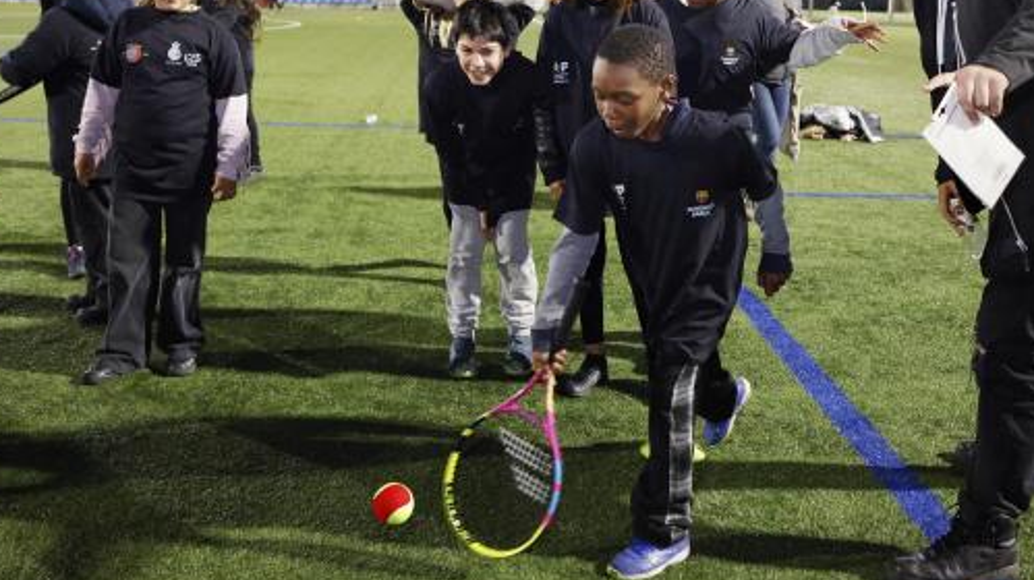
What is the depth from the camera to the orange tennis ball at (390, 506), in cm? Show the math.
Edges: (370, 503), (415, 503)
Real size across the view ≈ 15.6 cm
Size in the image = 415 − 370 = 45 px
Focal length ≈ 1000 px
Depth = focal length × real size / size in the image = 1000 × 15.6 / 45 = 346.7 cm
